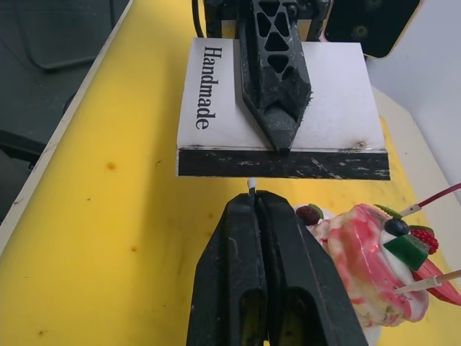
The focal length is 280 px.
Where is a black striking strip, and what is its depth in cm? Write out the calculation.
Pixel: (343, 165)
Endpoints: (179, 162), (388, 166)
Span in pixels = sqrt((388 - 179)**2 + (166 - 162)**2) = 209 px
True span ~ 8.2 cm
Depth = focal length * true span / span in pixels = 280 * 8.2 / 209 = 11.0 cm
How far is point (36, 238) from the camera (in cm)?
14.3
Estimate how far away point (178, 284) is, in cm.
16.9
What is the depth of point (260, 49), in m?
0.117
